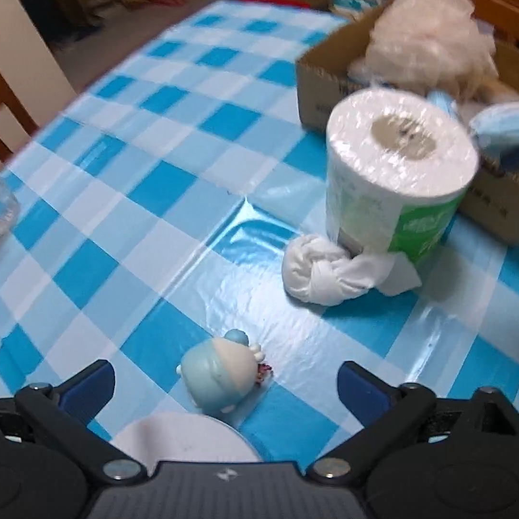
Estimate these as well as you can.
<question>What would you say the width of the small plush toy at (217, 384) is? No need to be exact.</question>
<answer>0.05 metres.</answer>
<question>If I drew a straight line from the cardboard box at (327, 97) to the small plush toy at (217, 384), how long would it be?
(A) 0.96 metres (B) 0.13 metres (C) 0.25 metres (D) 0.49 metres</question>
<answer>(C)</answer>
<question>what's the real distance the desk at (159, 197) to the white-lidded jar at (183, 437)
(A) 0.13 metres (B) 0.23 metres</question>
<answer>(B)</answer>
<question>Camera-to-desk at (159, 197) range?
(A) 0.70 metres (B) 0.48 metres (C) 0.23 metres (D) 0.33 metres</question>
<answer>(D)</answer>
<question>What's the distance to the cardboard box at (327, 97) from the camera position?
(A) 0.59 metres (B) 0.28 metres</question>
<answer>(B)</answer>
